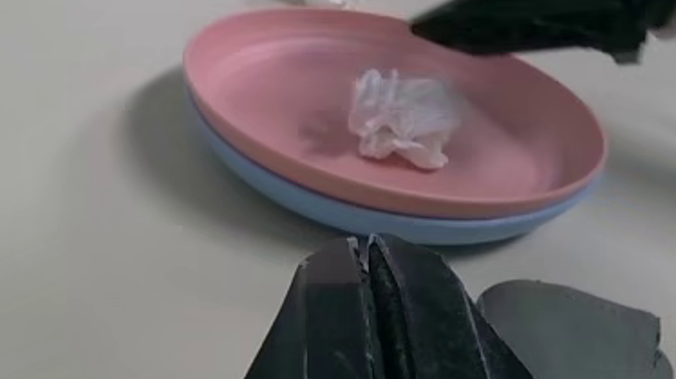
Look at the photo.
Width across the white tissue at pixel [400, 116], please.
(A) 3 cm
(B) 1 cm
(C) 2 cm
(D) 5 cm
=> D
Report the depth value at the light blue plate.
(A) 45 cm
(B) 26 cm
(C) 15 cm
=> B
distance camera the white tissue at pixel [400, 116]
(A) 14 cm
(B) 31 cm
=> B
